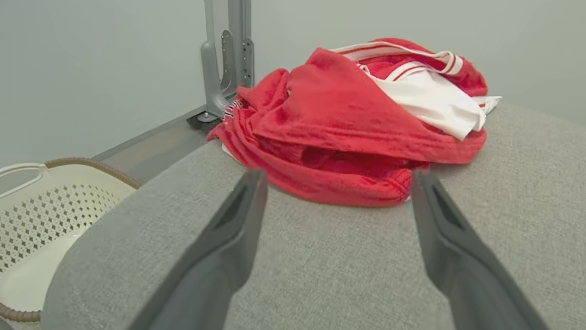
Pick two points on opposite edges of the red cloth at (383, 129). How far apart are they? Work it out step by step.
Physical size ≈ 23.5 cm
Edge pixels: (225, 120), (485, 135)
Apparent size = √((485 - 225)² + (135 - 120)²) = 260 px
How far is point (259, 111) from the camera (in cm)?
32.1
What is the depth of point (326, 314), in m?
0.203
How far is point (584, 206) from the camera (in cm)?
28.8
